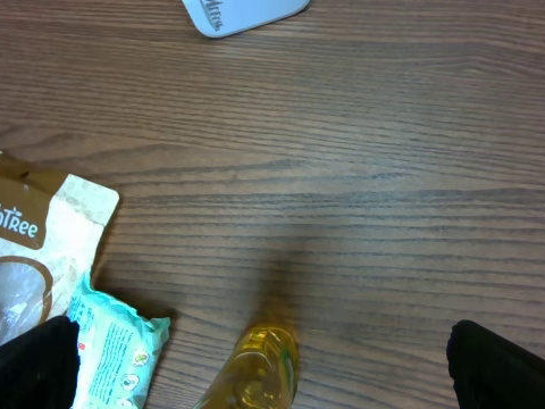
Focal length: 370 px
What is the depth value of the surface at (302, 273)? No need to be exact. 26 cm
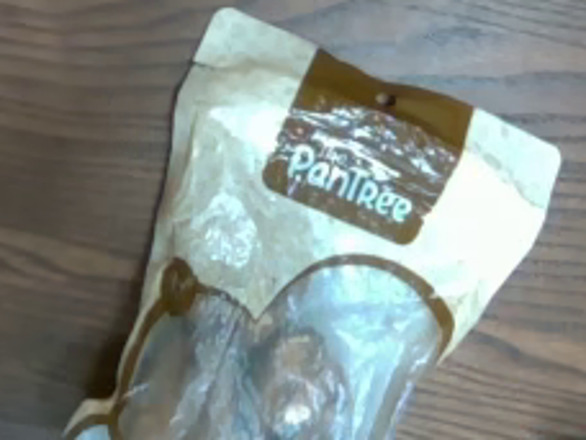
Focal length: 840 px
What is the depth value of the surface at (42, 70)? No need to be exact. 34 cm
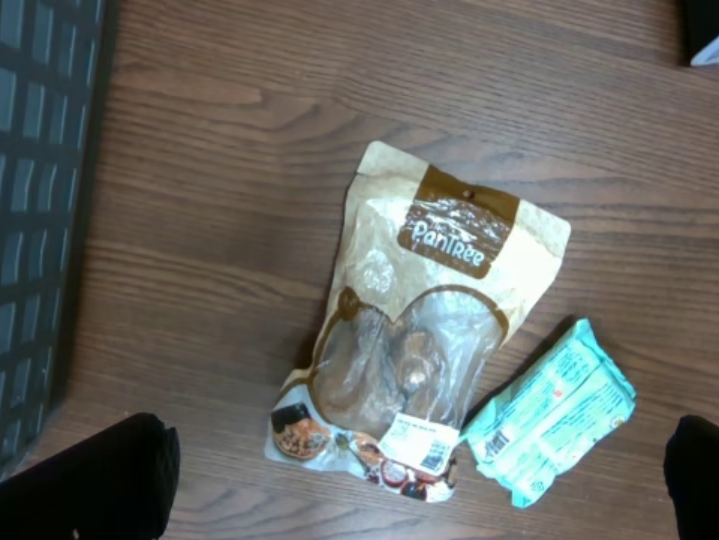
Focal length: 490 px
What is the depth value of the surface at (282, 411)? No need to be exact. 33 cm
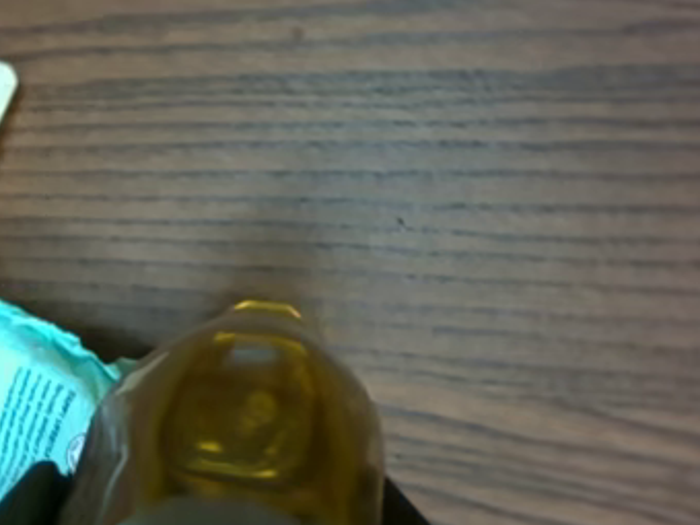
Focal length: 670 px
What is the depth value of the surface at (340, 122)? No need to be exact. 21 cm
